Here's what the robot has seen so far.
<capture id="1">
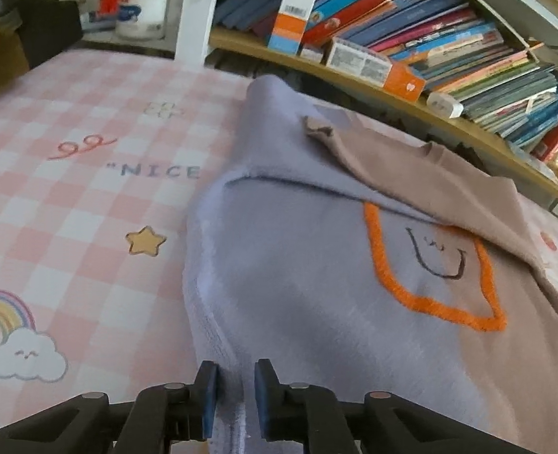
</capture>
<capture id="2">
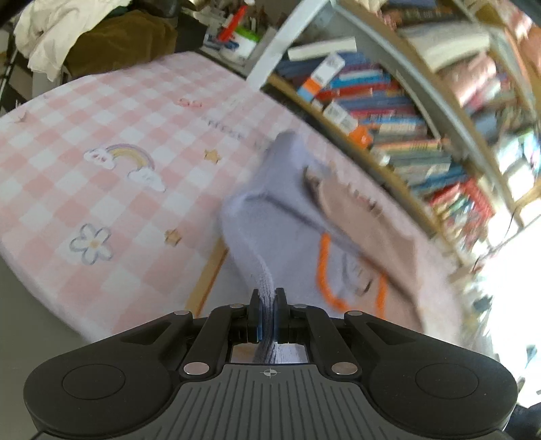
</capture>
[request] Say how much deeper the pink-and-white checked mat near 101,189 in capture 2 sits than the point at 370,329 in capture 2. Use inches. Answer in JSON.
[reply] {"estimate_in": 4.8}
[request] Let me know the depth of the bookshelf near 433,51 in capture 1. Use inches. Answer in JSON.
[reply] {"estimate_in": 20.0}
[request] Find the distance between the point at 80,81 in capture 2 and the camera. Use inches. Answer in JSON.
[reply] {"estimate_in": 9.7}
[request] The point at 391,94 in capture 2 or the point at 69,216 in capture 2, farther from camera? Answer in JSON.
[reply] {"estimate": "point at 391,94 in capture 2"}
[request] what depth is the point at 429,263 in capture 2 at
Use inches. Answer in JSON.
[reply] {"estimate_in": 23.2}
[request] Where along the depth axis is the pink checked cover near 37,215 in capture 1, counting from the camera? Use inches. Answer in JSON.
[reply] {"estimate_in": 8.5}
